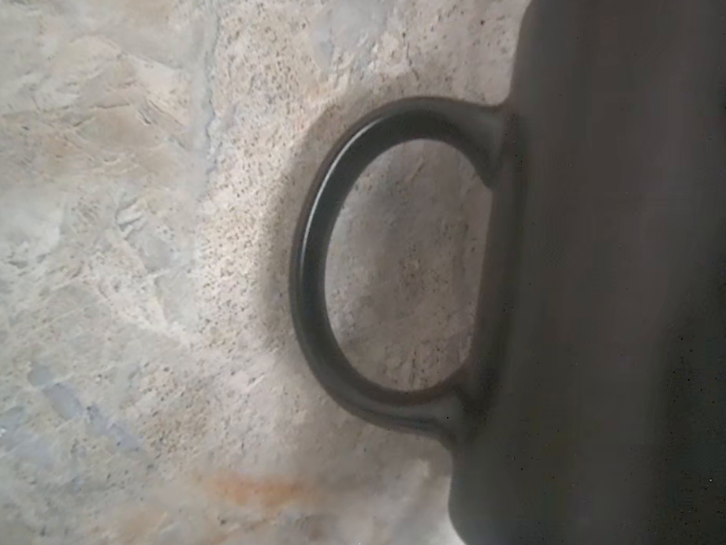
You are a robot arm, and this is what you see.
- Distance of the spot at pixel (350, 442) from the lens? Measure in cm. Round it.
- Depth: 13 cm.
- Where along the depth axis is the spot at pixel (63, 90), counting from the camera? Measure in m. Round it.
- About 0.12 m from the camera.
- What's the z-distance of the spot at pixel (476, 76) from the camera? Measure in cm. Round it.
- 14 cm.
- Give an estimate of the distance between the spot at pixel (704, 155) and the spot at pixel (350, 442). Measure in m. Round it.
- Roughly 0.09 m.
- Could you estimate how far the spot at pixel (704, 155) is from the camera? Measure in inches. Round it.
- It's about 3 in away.
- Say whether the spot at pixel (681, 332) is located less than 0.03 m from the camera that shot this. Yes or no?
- no
